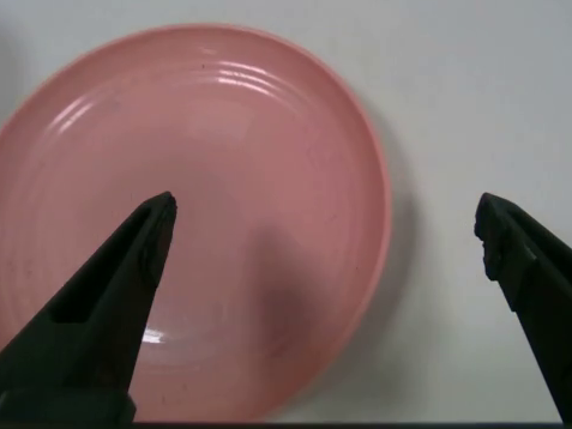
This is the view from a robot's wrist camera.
How far do you reckon pixel (76, 50) is from pixel (517, 94)?
[A] 91 millimetres
[B] 60 millimetres
[C] 214 millimetres
[D] 140 millimetres
C
How far do you reckon pixel (349, 263) is from pixel (464, 96)?
[A] 132 millimetres
[B] 89 millimetres
B
How far do you reckon pixel (353, 357) is from pixel (239, 264)?
[A] 31 millimetres
[B] 55 millimetres
B
please estimate depth for pixel (43, 108)
[A] 125 millimetres
[B] 182 millimetres
B
From the camera, how far is pixel (464, 96)?
[A] 316 millimetres
[B] 85 millimetres
[C] 609 millimetres
[D] 164 millimetres
D
Is pixel (76, 50) nearer the camera than pixel (353, 357) is?
[A] No
[B] Yes
A
distance camera pixel (517, 94)
[A] 94 millimetres
[B] 161 millimetres
B
how far away is pixel (239, 264) from the camera in this shot
[A] 97 millimetres
[B] 403 millimetres
[C] 155 millimetres
[D] 250 millimetres
C
